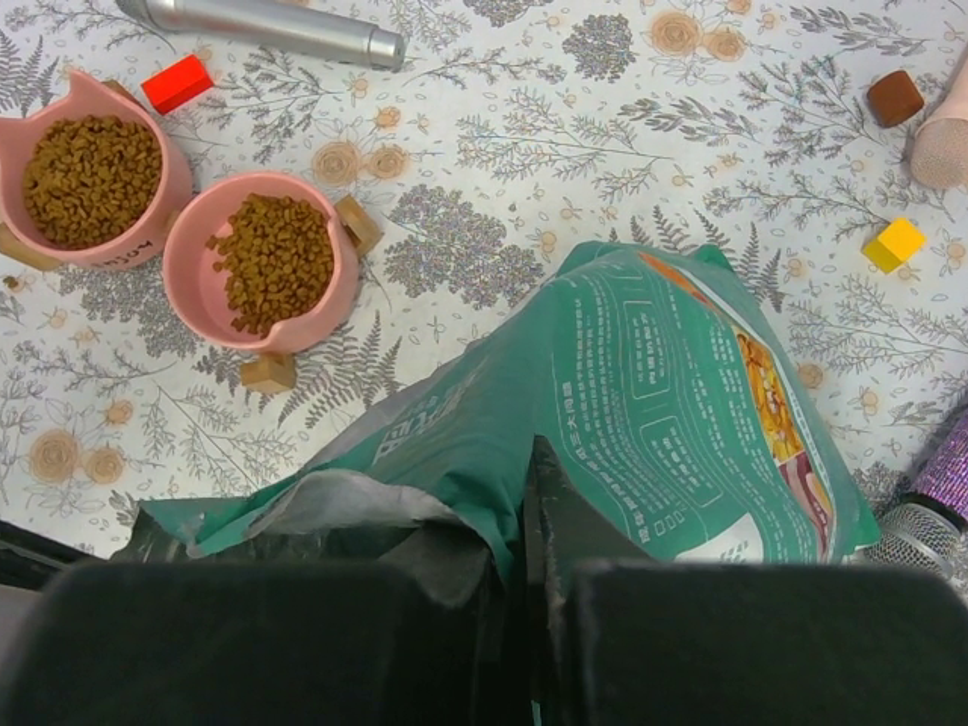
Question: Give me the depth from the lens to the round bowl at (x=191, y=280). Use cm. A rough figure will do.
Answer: That's 46 cm.

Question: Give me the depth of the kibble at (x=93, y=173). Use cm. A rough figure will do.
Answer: That's 47 cm.

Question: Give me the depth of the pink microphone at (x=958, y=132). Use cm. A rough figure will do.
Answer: That's 45 cm.

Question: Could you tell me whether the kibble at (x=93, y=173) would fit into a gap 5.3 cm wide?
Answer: no

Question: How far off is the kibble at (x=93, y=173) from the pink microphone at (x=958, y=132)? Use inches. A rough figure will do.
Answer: Just about 24 in.

